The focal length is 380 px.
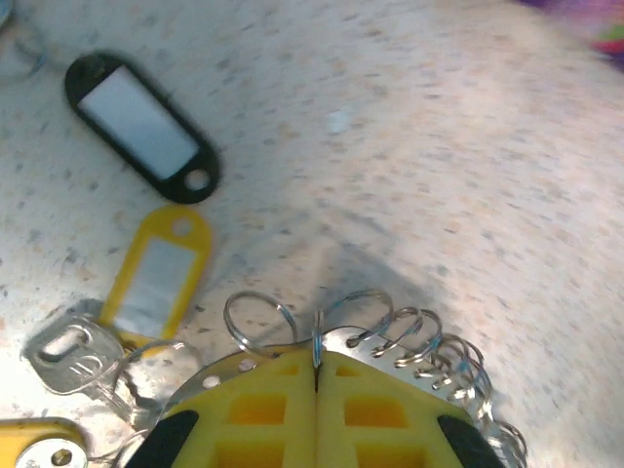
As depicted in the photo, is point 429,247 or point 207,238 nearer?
point 207,238

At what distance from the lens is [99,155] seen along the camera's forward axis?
106mm

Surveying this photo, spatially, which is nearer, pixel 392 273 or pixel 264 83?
pixel 264 83

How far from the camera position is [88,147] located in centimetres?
10.4

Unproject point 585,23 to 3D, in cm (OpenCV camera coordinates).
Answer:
(10.1, -7.8, 13.9)

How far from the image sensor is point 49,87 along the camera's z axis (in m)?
0.099

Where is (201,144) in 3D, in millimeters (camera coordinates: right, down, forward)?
(-33, -27, 113)

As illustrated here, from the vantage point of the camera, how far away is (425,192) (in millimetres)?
145

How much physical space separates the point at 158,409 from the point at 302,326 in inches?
2.13

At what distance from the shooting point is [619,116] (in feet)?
0.575

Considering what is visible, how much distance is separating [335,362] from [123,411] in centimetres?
7.9

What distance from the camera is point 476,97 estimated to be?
14.6 cm

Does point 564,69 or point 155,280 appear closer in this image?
point 155,280

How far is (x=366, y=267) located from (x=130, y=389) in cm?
8.8

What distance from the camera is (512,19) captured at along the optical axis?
14.6 centimetres

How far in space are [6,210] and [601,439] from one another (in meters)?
0.292

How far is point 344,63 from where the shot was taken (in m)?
0.126
